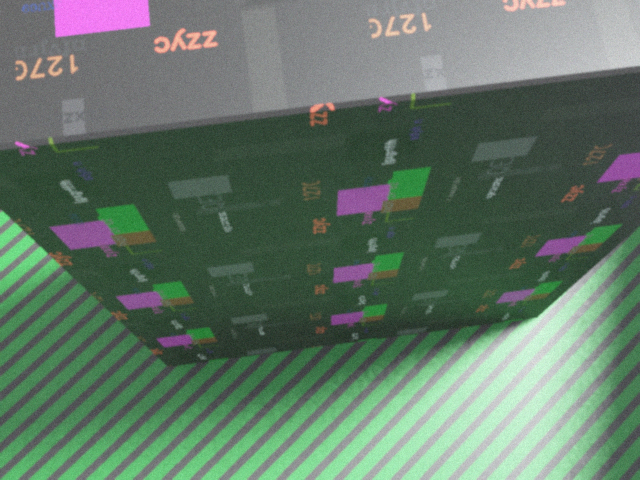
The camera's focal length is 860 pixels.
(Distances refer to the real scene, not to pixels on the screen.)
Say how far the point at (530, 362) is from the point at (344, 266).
5.7 inches
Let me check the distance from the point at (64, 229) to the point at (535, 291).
7.2 inches
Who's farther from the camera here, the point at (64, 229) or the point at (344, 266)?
the point at (344, 266)
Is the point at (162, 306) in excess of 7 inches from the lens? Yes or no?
yes
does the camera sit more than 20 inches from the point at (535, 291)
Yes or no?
no
